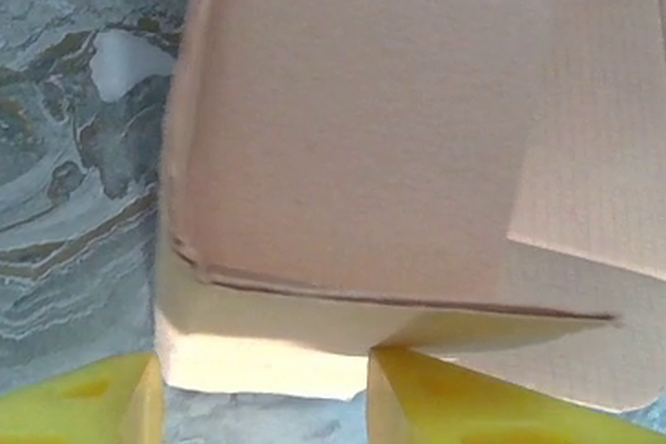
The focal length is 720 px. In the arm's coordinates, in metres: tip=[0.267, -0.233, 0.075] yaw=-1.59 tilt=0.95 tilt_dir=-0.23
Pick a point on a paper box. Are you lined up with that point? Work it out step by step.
Paper box: pixel (371, 86)
Spot straight below the gripper: (177, 426)
Offset right in the image ≈ 0.002 m
Offset up in the image ≈ 0.028 m
Image right, in the arm's axes = (cos(yaw), sin(yaw)) = (cos(-1.59), sin(-1.59)) = (-0.019, -1.000)
Image up, in the arm's axes = (-sin(yaw), cos(yaw)) = (1.000, -0.019)
Move = offset right · image right + offset up · image up = 0.002 · (-0.019, -1.000) + 0.028 · (1.000, -0.019) = (0.028, -0.003) m
Target = tip + move = (0.267, -0.233) + (0.028, -0.003) = (0.295, -0.236) m
Length of the move = √(0.028² + (-0.003)²) = 0.028 m
Lined up (within 0.02 m)? 0.028 ≥ 0.02, so no
